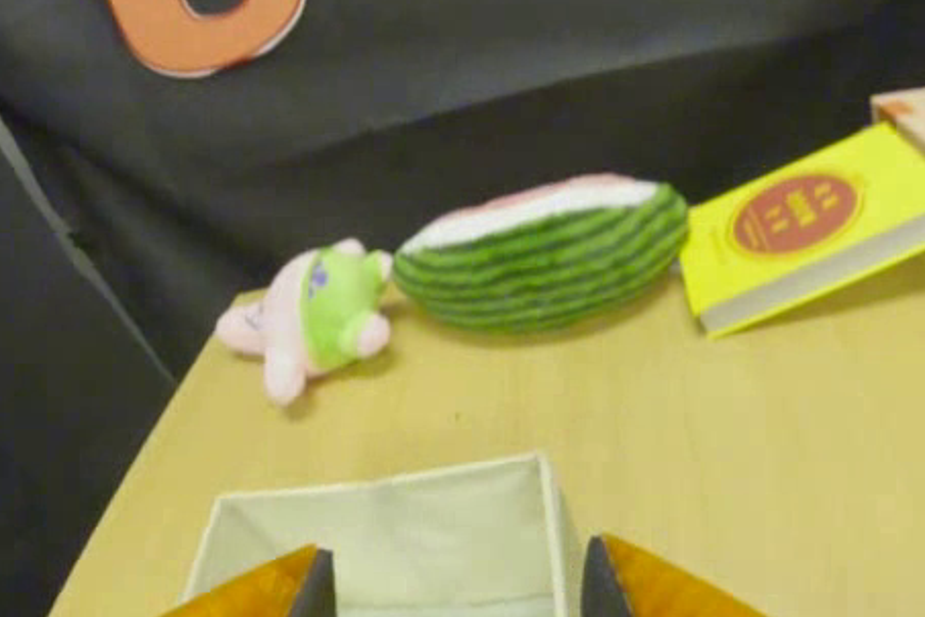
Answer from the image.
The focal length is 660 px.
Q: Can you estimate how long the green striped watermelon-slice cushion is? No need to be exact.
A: roughly 0.28 m
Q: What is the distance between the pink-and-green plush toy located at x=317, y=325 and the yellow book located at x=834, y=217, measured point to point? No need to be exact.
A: roughly 0.50 m
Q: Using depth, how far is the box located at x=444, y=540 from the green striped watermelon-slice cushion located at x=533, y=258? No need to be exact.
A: roughly 0.31 m
